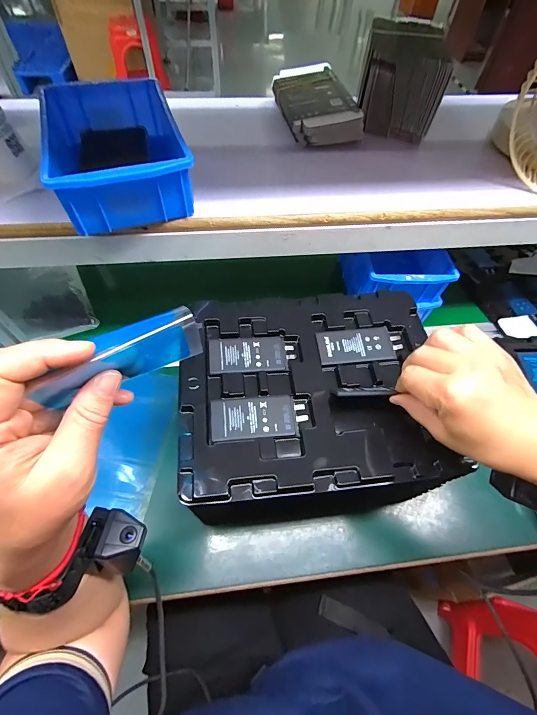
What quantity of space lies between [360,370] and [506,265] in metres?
0.51

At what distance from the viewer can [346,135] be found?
44.0 cm

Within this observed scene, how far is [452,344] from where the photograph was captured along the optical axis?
27.1cm

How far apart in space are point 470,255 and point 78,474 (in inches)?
30.37

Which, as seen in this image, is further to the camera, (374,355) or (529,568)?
(529,568)

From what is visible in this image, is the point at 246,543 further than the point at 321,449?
Yes

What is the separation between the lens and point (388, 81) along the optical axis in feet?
1.42

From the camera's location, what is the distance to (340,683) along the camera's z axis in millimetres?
270

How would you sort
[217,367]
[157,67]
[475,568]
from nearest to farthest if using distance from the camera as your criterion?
[217,367], [475,568], [157,67]

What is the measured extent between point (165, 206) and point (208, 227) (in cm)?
5.0

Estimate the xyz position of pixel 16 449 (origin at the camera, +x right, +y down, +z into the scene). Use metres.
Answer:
(-0.120, 0.044, 0.162)

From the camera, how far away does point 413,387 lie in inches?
10.63

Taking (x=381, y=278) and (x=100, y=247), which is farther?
(x=381, y=278)

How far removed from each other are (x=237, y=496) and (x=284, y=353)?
0.516 ft

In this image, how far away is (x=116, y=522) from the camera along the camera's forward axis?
24.9cm

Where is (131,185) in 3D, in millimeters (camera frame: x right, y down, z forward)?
(-125, -157, 313)

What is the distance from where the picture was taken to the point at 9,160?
375 mm

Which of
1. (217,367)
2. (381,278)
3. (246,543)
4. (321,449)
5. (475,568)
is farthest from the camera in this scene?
(475,568)

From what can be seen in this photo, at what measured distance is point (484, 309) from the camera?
0.61m

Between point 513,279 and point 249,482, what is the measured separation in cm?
65.3

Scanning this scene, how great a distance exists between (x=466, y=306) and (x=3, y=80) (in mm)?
814

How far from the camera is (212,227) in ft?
1.24

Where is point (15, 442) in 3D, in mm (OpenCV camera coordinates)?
(-121, 41, 163)
